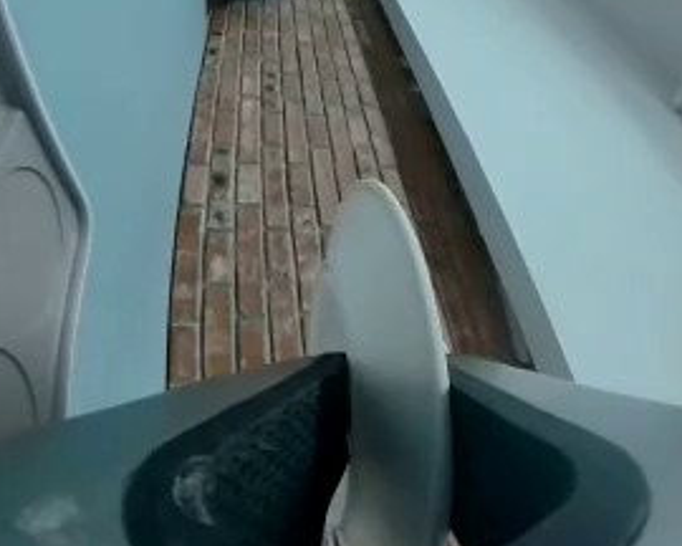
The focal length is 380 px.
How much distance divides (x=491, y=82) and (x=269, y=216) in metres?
0.796

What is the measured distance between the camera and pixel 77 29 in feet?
0.810

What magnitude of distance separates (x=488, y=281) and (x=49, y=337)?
829mm

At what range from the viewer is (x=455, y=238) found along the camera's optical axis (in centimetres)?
90.3

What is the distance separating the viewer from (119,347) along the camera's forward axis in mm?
431

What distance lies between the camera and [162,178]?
2.122ft

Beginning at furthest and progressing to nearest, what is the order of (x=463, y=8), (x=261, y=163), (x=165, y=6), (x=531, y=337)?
(x=463, y=8) > (x=261, y=163) > (x=531, y=337) > (x=165, y=6)

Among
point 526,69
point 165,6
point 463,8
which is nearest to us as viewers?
point 165,6

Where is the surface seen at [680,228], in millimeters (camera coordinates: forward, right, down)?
(902, 1005, -75)

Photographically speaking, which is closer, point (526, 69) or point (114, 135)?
point (114, 135)

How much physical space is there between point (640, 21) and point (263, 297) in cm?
256.1

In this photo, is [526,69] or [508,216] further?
[526,69]

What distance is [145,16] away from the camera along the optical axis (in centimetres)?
42.4

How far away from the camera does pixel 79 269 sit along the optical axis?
250 millimetres

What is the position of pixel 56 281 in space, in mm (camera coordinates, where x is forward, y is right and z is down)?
(226, -184, 14)

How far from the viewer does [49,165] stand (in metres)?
0.203

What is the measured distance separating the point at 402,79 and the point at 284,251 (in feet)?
2.556

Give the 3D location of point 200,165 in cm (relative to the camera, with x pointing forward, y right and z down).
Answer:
(84.1, -32.9, -23.7)

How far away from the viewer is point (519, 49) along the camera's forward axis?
118.7 cm

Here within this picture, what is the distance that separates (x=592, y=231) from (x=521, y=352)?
1.124 ft

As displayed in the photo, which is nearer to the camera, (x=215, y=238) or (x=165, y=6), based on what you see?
(x=165, y=6)

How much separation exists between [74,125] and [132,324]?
28.2 centimetres

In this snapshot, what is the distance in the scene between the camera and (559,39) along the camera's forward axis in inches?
52.90
